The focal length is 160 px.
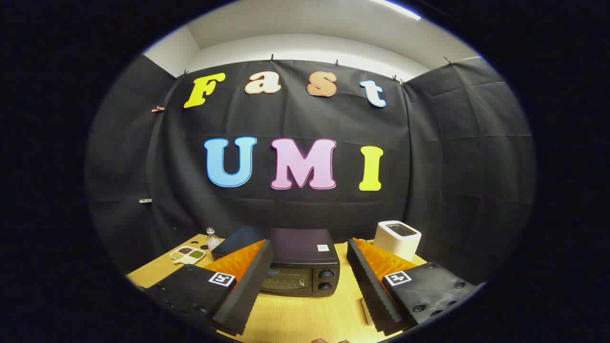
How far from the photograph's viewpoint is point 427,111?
83.4 centimetres

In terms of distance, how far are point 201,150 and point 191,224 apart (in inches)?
20.51

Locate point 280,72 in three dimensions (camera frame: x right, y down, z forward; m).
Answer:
(-0.198, -0.826, 0.815)

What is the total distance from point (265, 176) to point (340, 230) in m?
0.57

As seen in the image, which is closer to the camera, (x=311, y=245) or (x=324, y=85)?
(x=311, y=245)

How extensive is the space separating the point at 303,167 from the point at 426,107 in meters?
1.09

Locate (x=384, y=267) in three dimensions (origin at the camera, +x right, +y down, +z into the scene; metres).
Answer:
(0.054, 0.073, 0.085)

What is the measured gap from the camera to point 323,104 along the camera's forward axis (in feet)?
2.86

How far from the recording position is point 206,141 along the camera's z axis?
2.491ft

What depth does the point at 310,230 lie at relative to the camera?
0.50m

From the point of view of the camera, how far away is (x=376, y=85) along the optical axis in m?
0.93

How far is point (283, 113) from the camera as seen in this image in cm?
83.2

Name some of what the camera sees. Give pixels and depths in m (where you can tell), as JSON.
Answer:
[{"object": "white slot toaster", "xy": [398, 240], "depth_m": 0.440}, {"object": "small clear bottle", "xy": [212, 236]}, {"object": "black toaster oven", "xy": [301, 265], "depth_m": 0.294}, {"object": "wooden table", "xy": [305, 314]}, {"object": "dark box", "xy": [236, 237], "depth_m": 0.401}]

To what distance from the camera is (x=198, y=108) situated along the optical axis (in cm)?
73.7

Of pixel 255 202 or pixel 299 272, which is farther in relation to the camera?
pixel 255 202

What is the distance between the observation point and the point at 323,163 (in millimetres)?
865

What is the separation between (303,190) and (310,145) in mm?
291

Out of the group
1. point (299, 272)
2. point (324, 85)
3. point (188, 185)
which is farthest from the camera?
point (324, 85)
